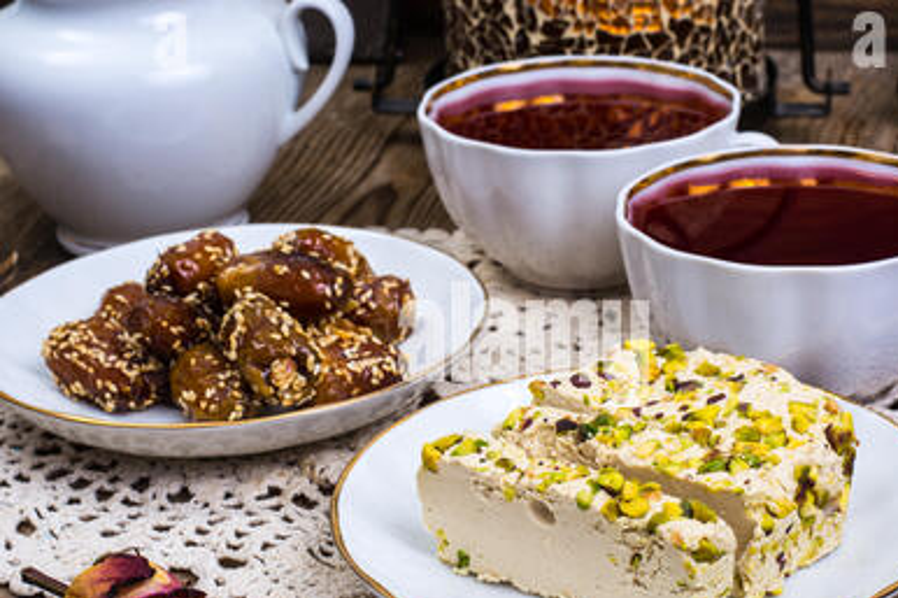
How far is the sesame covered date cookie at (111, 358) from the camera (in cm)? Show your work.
Edges: (44, 341), (167, 391)
Physical size: about 3.7 cm
Size in pixels = sqrt((167 - 44)^2 + (391 - 341)^2) = 133 px
Focal length: about 2080 px
Depth = focal length * physical size / size in pixels = 2080 * 3.7 / 133 = 57.9 cm
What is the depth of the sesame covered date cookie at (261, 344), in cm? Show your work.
Edges: (234, 301), (309, 405)
Physical size: about 3.5 cm
Size in pixels = sqrt((309 - 234)^2 + (405 - 301)^2) = 128 px
Depth = focal length * physical size / size in pixels = 2080 * 3.5 / 128 = 56.9 cm
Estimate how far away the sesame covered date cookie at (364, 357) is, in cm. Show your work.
Edges: (314, 364), (405, 364)
Physical size: about 2.5 cm
Size in pixels = 405 - 314 = 91 px
Depth = focal length * physical size / size in pixels = 2080 * 2.5 / 91 = 57.1 cm
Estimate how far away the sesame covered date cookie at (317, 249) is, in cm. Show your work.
Edges: (277, 238), (373, 273)
Physical size: about 3.0 cm
Size in pixels = sqrt((373 - 277)^2 + (273 - 238)^2) = 102 px
Depth = focal length * physical size / size in pixels = 2080 * 3.0 / 102 = 61.2 cm
